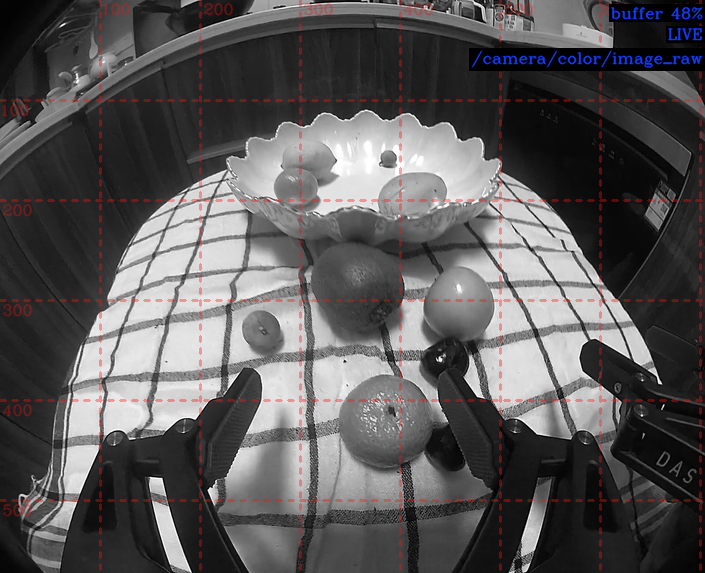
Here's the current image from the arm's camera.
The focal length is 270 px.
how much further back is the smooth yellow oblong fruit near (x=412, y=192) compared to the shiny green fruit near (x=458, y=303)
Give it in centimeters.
roughly 8.5 centimetres
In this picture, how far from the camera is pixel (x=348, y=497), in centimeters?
roughly 11.5 centimetres
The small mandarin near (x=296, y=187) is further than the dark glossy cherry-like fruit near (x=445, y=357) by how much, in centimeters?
roughly 10.6 centimetres
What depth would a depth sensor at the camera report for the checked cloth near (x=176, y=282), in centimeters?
roughly 22.1 centimetres
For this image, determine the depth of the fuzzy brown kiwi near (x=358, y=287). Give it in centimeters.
roughly 15.6 centimetres
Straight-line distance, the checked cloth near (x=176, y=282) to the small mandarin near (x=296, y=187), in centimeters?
roughly 15.1 centimetres
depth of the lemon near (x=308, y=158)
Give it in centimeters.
roughly 27.1 centimetres
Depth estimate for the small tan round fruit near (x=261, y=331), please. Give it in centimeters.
roughly 16.4 centimetres
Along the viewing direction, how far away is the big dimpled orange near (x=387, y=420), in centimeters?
roughly 11.1 centimetres
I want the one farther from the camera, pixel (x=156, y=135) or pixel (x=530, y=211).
pixel (x=156, y=135)
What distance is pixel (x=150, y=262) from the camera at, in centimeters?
roughly 24.2 centimetres
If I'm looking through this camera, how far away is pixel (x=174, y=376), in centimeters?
roughly 16.0 centimetres
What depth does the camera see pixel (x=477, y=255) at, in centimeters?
roughly 23.3 centimetres
